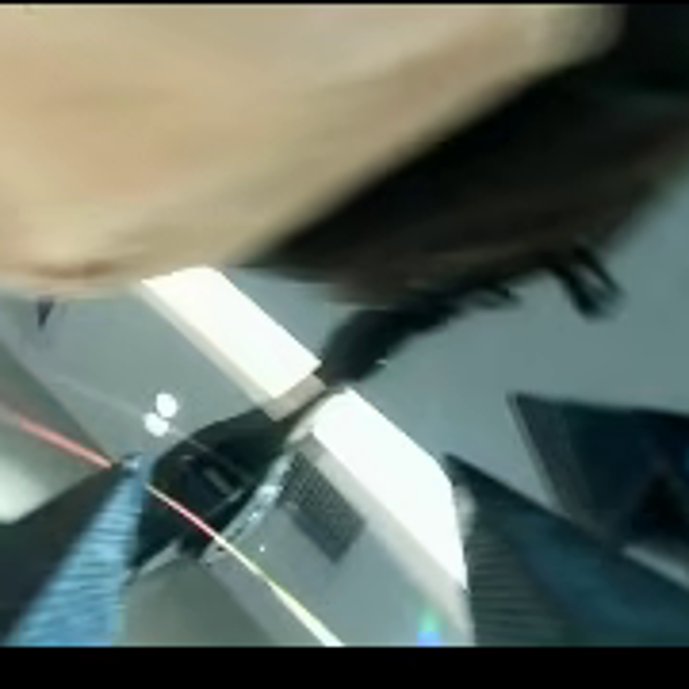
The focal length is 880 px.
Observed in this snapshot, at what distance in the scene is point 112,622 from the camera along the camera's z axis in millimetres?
143

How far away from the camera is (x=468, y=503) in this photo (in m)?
0.148

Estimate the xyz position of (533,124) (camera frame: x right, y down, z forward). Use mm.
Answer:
(43, -50, 208)

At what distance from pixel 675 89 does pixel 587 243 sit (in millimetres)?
36

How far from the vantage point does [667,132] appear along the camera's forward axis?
0.645 feet

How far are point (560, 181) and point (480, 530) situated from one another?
0.097 metres

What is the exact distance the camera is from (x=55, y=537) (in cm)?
12.2

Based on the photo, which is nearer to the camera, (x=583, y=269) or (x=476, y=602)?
(x=476, y=602)

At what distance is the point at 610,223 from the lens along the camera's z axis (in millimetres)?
203

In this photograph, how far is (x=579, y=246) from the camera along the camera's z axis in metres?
0.207

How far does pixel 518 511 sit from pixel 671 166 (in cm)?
9.5

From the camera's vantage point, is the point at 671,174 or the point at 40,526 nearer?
the point at 40,526

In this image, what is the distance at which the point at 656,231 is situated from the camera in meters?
0.199

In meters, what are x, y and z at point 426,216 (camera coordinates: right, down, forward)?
(0.020, -0.032, 0.223)

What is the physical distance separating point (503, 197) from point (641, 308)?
0.133ft

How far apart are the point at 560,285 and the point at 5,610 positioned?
148 millimetres

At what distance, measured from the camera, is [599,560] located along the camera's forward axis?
0.403 feet

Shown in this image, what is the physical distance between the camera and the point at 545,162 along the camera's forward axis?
0.681 ft

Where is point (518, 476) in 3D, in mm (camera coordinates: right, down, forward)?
(43, 33, 223)

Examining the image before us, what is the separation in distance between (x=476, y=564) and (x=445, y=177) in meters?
0.107

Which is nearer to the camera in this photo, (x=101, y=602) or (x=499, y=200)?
(x=101, y=602)
